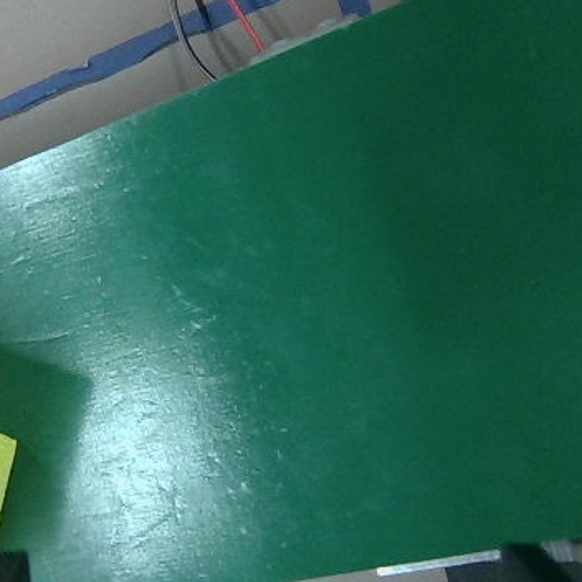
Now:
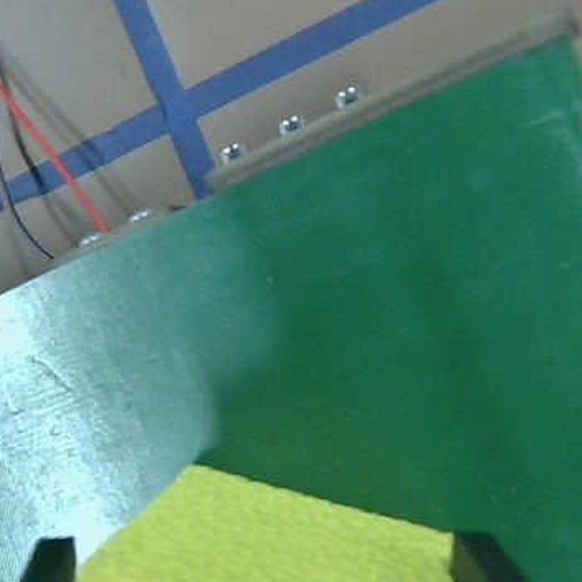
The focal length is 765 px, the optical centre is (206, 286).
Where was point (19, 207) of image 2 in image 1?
[190, 40]
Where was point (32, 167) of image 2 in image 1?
[201, 6]
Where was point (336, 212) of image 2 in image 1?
[510, 17]
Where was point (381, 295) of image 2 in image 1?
[541, 89]
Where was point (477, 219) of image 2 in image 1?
out of view
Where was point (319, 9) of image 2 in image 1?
out of view
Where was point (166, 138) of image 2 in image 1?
out of view
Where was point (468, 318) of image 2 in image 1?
out of view
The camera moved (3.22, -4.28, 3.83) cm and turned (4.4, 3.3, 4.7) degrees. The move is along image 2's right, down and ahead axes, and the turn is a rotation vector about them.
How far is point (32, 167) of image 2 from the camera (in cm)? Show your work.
Same point in image 1: (201, 6)
Lens distortion: small
With the camera's turn undone = (201, 6) rotated by (-4.4, -3.3, -4.7) degrees = (137, 73)
Parallax in x = 137 - 32 = 105 px
Pixels from centre = 137 - 206 = -69 px
Depth = (focal length * move right - pixels from centre * move ahead) / parallax = (765 * 3.22 - (-69) * 3.83) / 105 = (2463.3 - (-264.27)) / 105 = 2727.57 / 105 = 26.0 cm
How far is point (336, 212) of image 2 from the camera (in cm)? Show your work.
Same point in image 1: (510, 17)
Lens distortion: small
With the camera's turn undone = (510, 17) rotated by (-4.4, -3.3, -4.7) degrees = (434, 65)
Parallax in y = 65 - 212 = -147 px
Pixels from centre = 65 - 286 = -221 px
Depth = (focal length * move down - pixels from centre * move ahead) / parallax = (765 * (-4.28) - (-221) * 3.83) / (-147) = (-3274.2 - (-846.43)) / (-147) = -2427.77 / (-147) = 16.5 cm
